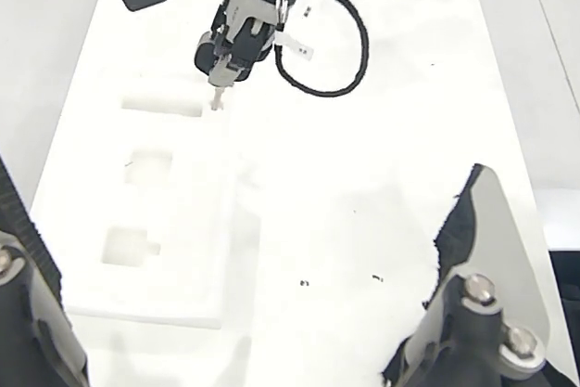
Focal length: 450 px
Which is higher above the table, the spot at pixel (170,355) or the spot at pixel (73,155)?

The spot at pixel (73,155)

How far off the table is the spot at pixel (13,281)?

0.390 meters

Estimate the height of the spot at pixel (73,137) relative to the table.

0.035 meters

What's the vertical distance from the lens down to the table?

0.477 meters

